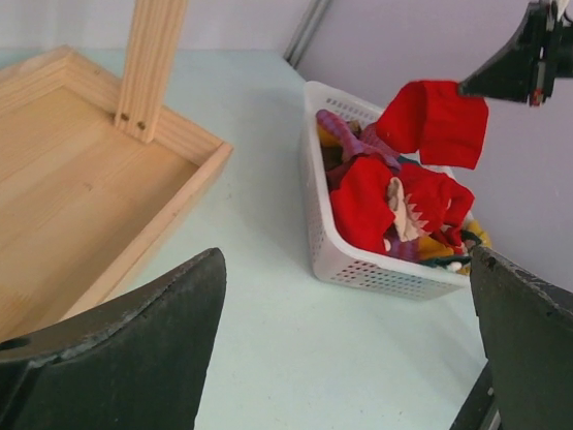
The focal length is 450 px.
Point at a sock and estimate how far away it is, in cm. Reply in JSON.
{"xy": [434, 122], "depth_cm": 54.4}
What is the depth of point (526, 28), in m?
0.458
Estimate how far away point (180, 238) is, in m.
0.500
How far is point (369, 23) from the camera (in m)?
0.879
